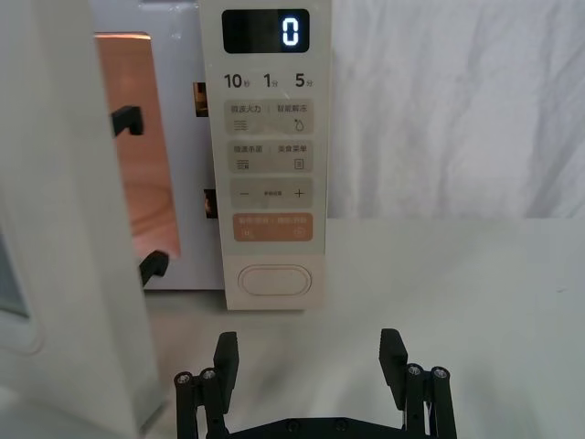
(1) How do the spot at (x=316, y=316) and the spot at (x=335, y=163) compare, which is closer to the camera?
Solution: The spot at (x=316, y=316).
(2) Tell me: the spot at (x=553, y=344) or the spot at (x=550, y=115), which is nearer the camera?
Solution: The spot at (x=553, y=344).
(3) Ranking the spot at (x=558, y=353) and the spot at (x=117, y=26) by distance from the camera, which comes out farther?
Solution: The spot at (x=558, y=353).
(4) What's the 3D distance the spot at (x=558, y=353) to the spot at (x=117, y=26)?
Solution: About 0.382 m.
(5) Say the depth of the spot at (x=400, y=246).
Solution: About 0.429 m.
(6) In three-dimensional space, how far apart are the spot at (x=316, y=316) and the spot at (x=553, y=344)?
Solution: About 0.187 m.
